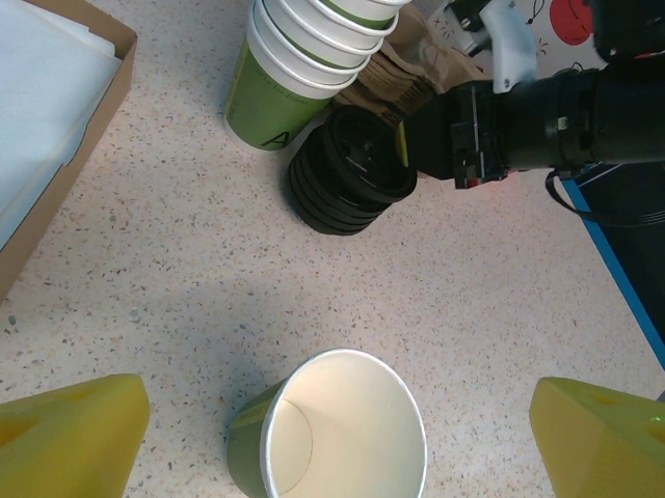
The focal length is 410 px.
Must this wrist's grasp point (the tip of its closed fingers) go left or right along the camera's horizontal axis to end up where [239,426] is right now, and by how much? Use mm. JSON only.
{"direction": "left", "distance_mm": 55}

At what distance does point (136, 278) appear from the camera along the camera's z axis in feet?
0.893

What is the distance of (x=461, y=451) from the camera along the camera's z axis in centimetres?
34.8

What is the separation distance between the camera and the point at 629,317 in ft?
1.923

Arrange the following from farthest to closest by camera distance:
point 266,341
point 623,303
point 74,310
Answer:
point 623,303 > point 266,341 > point 74,310

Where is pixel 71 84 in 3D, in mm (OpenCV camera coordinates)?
(-176, -110, 269)

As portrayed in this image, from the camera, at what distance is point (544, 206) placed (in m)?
0.589

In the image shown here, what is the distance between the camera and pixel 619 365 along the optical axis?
1.716 feet

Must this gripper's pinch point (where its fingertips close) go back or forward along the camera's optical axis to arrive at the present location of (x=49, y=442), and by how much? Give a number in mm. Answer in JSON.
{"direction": "back", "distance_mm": 29}

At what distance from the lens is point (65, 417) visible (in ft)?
0.230

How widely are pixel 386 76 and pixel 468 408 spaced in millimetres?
312

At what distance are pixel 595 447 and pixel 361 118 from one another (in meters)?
0.297

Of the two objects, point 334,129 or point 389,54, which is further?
point 389,54

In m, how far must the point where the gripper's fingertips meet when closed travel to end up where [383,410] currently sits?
0.145

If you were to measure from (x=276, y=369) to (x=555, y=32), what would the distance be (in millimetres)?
425

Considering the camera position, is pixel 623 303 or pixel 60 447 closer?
pixel 60 447

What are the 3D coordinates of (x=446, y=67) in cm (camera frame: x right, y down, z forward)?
(11.6, -18.4, 41.0)

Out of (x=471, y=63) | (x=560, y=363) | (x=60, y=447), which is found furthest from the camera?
(x=560, y=363)

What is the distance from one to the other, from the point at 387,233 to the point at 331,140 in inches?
5.24

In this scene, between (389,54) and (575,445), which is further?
(389,54)

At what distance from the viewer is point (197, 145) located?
13.26 inches

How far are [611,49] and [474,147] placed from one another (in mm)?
81

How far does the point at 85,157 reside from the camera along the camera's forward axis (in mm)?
276

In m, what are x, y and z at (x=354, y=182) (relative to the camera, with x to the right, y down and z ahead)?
(0.017, -0.050, 0.302)

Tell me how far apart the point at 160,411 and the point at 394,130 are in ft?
0.900

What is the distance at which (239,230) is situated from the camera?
32.5cm

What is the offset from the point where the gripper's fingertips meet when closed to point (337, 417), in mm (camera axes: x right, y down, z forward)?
(2, 74, 166)
